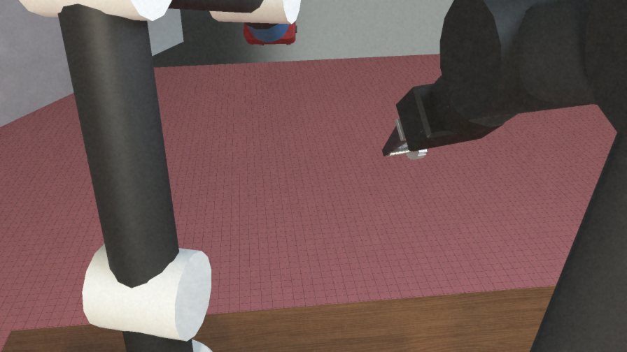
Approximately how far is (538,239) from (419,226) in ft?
1.61

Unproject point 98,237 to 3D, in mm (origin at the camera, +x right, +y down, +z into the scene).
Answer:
(-924, 263, 2632)

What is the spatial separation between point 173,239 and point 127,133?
13.8cm

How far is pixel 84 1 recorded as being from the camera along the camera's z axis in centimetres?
50.8

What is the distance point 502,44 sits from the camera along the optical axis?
0.42m

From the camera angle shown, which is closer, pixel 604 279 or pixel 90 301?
pixel 604 279

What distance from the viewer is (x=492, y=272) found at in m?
2.36

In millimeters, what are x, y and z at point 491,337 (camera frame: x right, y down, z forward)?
(245, 223, 842)

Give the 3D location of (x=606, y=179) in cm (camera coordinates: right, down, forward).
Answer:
(16.2, 0.2, 34.0)

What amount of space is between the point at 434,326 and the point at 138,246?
0.45 m

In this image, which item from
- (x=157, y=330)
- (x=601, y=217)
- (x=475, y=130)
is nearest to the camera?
(x=601, y=217)

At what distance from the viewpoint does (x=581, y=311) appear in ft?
1.23

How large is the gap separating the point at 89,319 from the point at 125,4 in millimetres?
354

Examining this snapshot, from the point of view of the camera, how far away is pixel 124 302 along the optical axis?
2.117 ft

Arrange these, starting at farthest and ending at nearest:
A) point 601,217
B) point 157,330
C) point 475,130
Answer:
point 157,330 > point 475,130 > point 601,217

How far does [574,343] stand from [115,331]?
663mm

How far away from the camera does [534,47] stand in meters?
0.40

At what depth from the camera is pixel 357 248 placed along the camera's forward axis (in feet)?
8.25

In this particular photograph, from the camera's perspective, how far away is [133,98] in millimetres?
559

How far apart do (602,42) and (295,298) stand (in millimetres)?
2008

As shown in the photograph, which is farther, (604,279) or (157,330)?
(157,330)

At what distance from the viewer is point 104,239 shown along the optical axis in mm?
639
